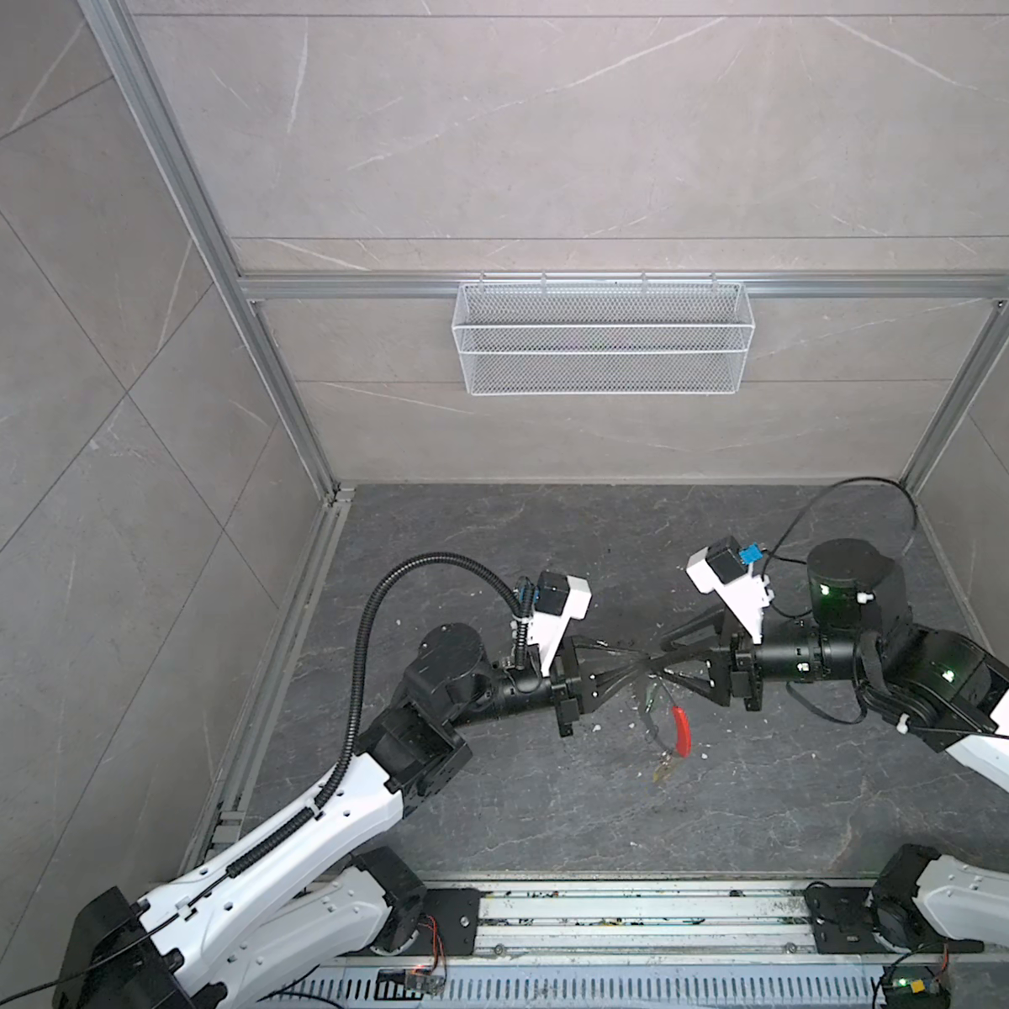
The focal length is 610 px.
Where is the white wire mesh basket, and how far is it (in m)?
(502, 330), 0.919 m
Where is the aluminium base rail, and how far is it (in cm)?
(648, 920), 76.7 cm
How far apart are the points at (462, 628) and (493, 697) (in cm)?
8.2
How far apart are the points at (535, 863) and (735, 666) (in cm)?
45.7
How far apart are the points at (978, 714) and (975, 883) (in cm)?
27.1
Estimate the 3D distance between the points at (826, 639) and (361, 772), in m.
0.414
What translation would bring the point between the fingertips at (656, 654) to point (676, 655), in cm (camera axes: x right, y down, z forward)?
1.5, -0.7, -4.0
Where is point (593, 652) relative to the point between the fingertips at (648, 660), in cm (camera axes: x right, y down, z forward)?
-5.6, -1.3, -2.6
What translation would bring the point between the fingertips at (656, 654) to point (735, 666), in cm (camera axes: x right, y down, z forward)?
6.0, -0.5, -7.9
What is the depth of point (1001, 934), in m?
0.564
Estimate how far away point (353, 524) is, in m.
1.171
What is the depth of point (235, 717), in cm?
97.6
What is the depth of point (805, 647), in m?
0.532
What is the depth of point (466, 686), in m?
0.526
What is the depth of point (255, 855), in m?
0.454
